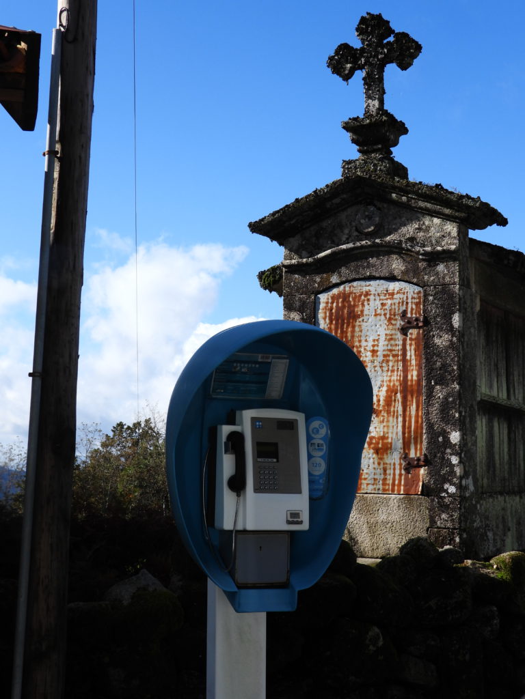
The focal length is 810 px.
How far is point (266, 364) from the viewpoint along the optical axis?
474 centimetres

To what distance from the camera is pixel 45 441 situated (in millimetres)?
4504

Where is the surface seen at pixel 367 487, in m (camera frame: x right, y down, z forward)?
(0.96, 1.26, 7.43)

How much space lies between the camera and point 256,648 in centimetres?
429

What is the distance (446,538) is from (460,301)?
211 centimetres

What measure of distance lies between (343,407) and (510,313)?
424 cm

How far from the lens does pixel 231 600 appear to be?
4.22 meters

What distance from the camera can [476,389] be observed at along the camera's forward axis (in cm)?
758

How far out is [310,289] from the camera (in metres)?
7.91

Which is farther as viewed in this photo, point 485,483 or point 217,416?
point 485,483

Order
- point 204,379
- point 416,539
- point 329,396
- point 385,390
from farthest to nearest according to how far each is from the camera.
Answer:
point 385,390
point 416,539
point 329,396
point 204,379

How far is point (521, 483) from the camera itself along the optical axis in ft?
28.2

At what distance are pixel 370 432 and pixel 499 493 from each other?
5.32 ft

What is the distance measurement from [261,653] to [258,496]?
859mm

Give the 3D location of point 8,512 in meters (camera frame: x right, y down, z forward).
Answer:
(-1.63, 1.05, 5.18)

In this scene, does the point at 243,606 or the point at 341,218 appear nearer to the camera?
the point at 243,606

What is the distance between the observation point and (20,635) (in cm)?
423

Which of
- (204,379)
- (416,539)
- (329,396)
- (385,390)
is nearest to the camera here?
(204,379)

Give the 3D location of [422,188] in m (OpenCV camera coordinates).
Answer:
(1.49, -1.50, 7.53)

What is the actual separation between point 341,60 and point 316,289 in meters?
2.75

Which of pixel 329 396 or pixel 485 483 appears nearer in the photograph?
pixel 329 396

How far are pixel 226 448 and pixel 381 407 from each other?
3373 millimetres

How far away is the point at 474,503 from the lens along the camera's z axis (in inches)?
288
